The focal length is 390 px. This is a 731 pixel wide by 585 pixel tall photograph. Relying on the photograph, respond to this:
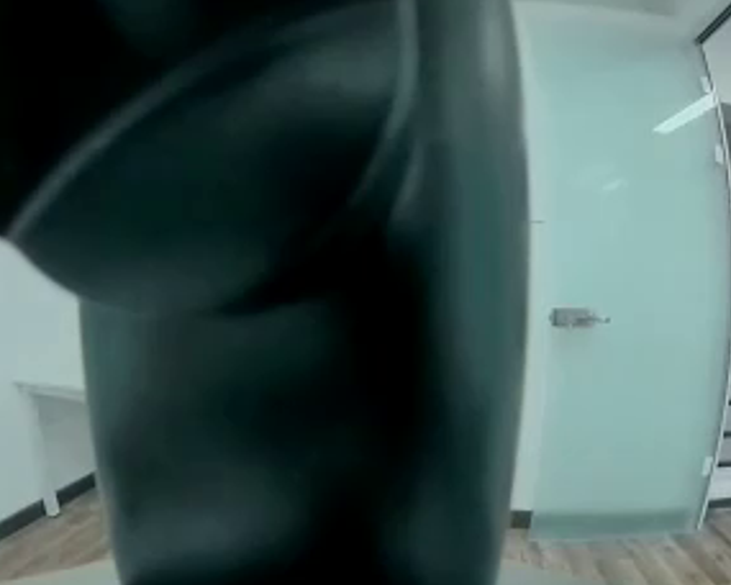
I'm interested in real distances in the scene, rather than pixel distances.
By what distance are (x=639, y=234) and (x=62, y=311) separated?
282.8 centimetres

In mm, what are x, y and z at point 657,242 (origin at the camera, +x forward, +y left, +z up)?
(1527, -1269, 241)

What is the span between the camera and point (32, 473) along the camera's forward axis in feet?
4.55

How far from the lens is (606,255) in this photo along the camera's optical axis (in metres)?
1.57

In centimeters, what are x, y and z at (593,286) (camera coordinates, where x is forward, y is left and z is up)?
(157.5, -97.3, 4.4)

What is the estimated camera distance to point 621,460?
1.53 m

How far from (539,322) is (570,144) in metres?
0.78

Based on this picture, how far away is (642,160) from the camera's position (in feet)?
5.05

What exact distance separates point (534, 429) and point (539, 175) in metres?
1.09

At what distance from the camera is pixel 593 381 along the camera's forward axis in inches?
61.67

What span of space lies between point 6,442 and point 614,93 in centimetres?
322.5

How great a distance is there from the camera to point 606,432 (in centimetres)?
155.0

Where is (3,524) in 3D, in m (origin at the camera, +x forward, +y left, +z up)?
(1.154, 1.697, -1.071)

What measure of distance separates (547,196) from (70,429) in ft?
8.65

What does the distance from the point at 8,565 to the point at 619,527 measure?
2.80m

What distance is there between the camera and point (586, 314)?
156.4cm

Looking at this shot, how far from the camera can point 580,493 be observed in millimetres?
1561

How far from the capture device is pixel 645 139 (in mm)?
1538
